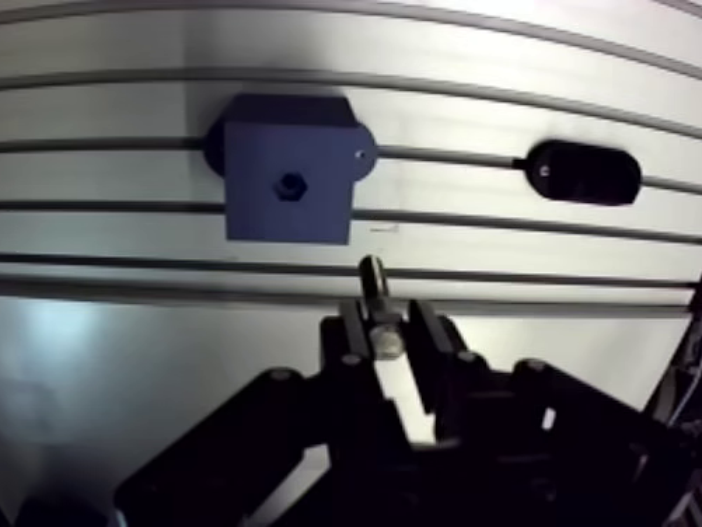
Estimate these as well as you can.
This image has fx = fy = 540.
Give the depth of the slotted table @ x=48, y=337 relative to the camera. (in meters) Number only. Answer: 0.418
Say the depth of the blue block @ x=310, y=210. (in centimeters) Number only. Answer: 31.3
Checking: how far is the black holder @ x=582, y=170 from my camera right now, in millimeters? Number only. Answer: 370
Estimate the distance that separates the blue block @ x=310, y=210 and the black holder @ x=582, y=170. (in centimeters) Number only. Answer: 20.8
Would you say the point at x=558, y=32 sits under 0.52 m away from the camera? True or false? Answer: True
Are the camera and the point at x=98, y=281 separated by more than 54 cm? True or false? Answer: False
